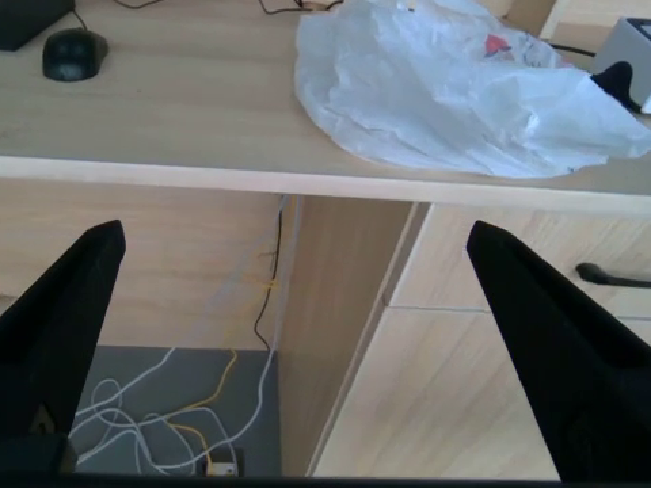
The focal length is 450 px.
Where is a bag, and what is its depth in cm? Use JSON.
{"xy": [437, 92], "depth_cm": 27.9}
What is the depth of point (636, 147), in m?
0.27
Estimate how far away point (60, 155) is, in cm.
30.8
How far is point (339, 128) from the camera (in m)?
0.34
